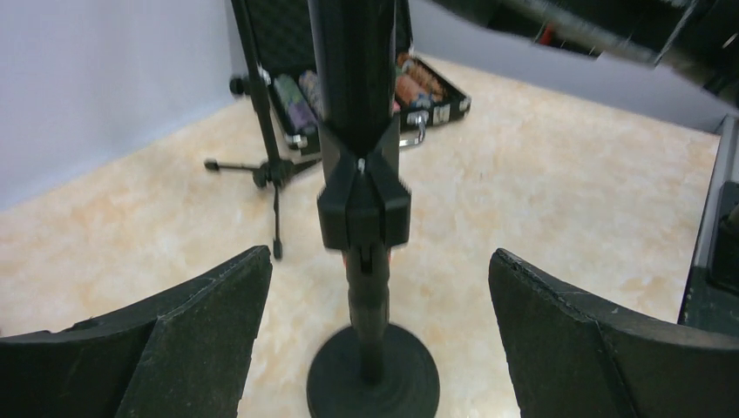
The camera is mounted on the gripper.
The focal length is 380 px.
**Question:** How much greater is the camera distance to the surface at (20, 224) than to the surface at (193, 392), in mm?
**Answer:** 371

**Question:** Need depth of the surface at (11, 170) from the camera. [mm]
**Answer:** 498

**Question:** Find the distance between the surface at (484, 191) and the camera. [mm]
**Answer:** 495

**Question:** In terms of distance from the camera, by what margin does the surface at (464, 28) exceed the surface at (335, 111), in mm?
**Answer:** 623

**Question:** Tell me how far it is between the surface at (11, 170) and the surface at (20, 224). [mm]
**Answer:** 92

